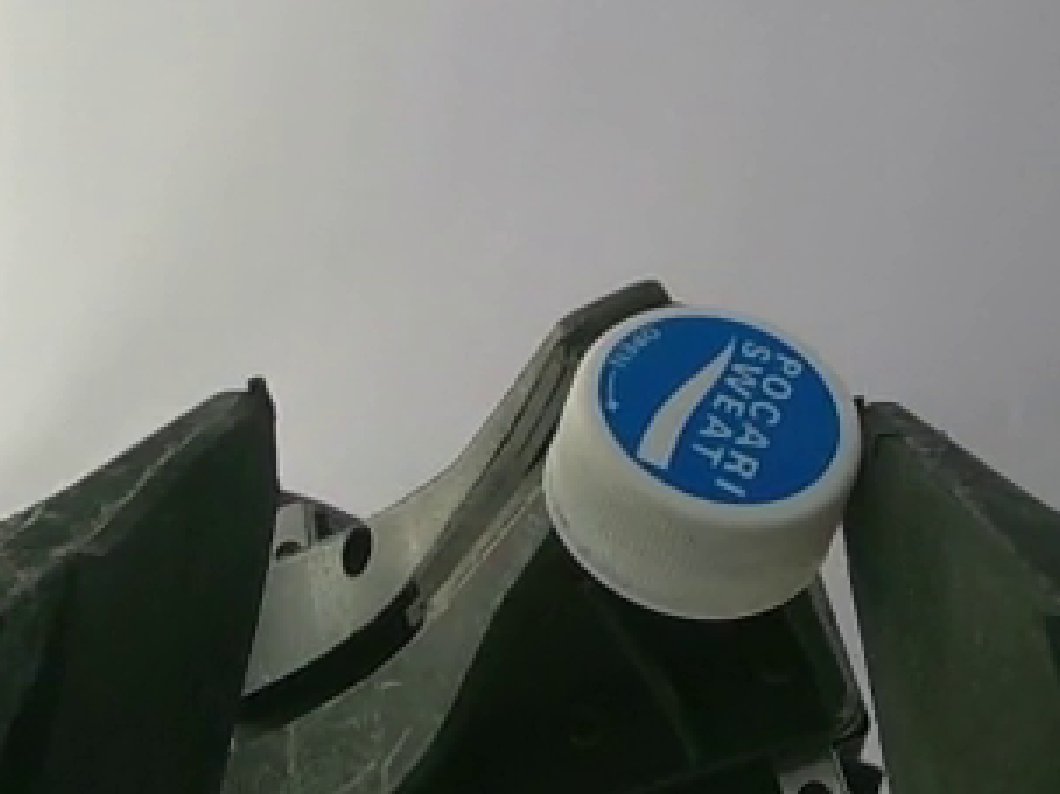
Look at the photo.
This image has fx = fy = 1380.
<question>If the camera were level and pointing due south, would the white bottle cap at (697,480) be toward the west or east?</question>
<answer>west</answer>
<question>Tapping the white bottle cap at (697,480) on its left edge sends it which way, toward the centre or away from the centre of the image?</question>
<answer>away from the centre</answer>
